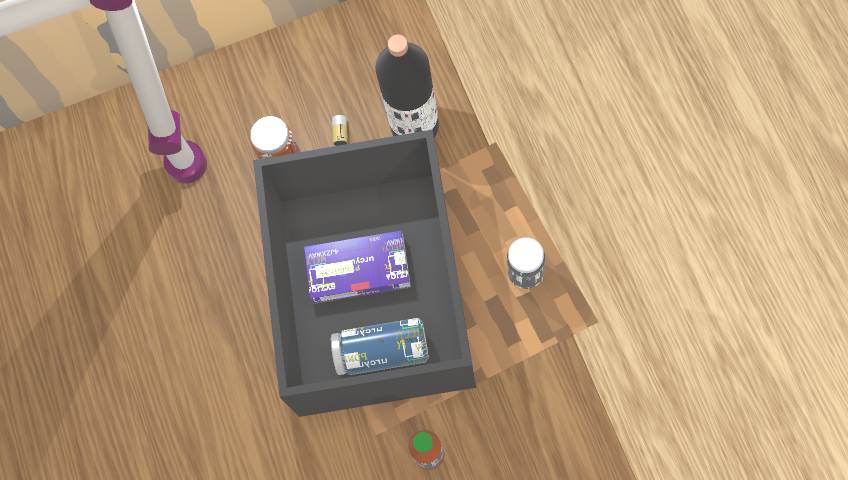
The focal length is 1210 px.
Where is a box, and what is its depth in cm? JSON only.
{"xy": [357, 267], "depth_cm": 205.2}
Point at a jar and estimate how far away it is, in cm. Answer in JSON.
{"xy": [526, 263], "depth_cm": 196.3}
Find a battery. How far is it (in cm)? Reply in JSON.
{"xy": [339, 130], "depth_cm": 215.0}
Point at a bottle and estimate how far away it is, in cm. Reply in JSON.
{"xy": [426, 449], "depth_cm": 185.4}
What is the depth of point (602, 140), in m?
3.100
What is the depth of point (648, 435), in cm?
285.1
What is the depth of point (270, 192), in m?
2.034
